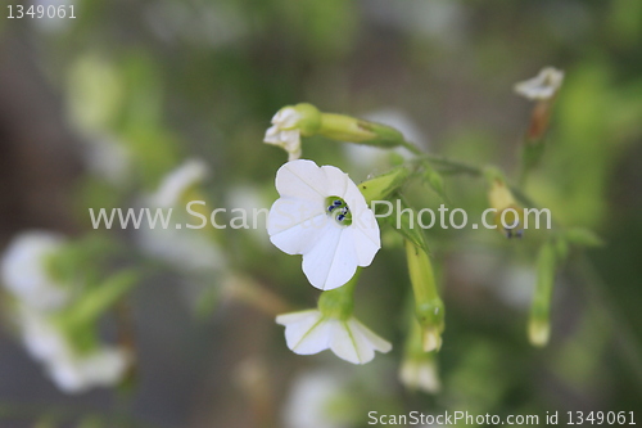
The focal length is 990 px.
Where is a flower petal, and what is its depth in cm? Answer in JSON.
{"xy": [331, 257], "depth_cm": 25.2}
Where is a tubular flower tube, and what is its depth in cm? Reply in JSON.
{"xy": [425, 297], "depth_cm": 26.7}
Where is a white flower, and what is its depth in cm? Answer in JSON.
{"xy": [322, 222], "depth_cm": 26.0}
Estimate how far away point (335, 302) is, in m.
0.268
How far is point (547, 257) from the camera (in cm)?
29.8
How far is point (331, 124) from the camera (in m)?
0.286
